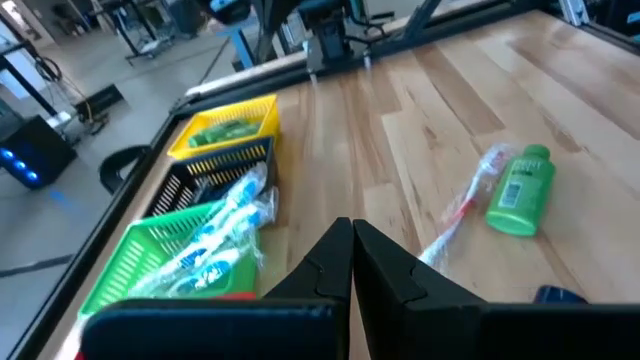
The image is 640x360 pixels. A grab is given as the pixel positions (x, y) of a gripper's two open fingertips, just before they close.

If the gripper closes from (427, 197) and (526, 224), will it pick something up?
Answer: No

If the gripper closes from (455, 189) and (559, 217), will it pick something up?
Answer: Yes

